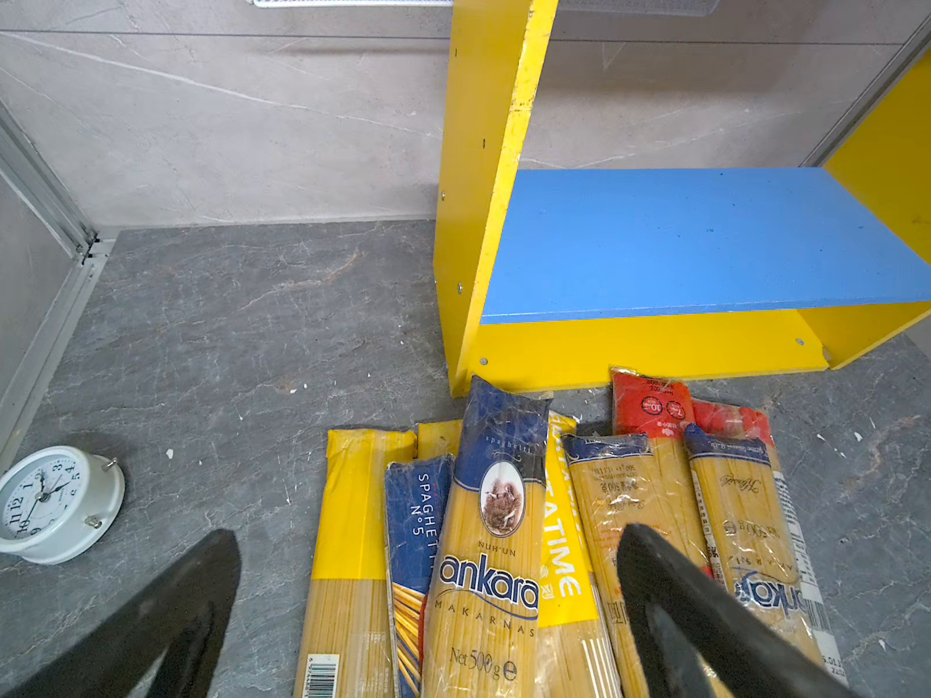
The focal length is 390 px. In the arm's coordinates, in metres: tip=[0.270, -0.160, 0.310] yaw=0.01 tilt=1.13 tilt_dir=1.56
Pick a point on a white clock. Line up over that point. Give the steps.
White clock: at (47, 502)
Spot straight below the gripper: (408, 624)
Error right in the picture: about -0.311 m
Error up in the picture: about 0.083 m
Picture right, in the arm's axes = (cos(yaw), sin(yaw)) = (cos(0.01), sin(0.01)) = (1.000, 0.010)
Picture up, in the arm's axes = (-sin(yaw), cos(yaw)) = (-0.010, 1.000)
Move = error right * picture right + error up * picture up = -0.311 * (1.000, 0.010) + 0.083 * (-0.010, 1.000) = (-0.312, 0.080) m
Target = tip + move = (0.270, -0.160) + (-0.312, 0.080) = (-0.042, -0.080) m
Distance to move = sqrt((-0.312)^2 + 0.080^2) = 0.322 m
Already lined up (within 0.02 m)? 0.322 >= 0.02, so no
